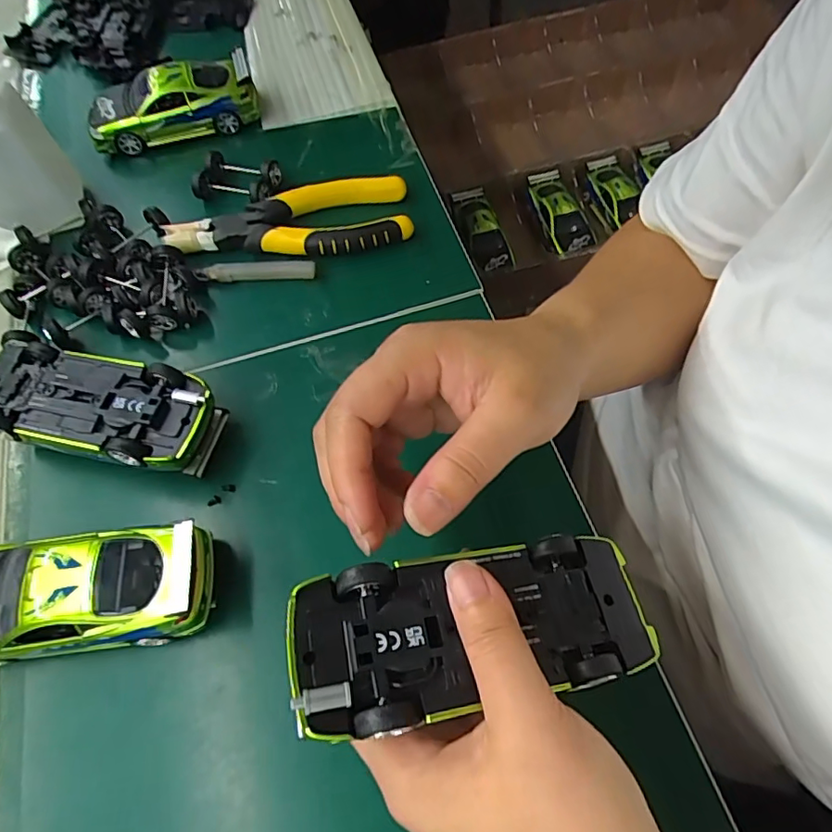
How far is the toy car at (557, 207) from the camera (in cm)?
66.1
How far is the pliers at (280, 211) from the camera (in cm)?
36.8
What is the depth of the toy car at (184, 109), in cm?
42.2
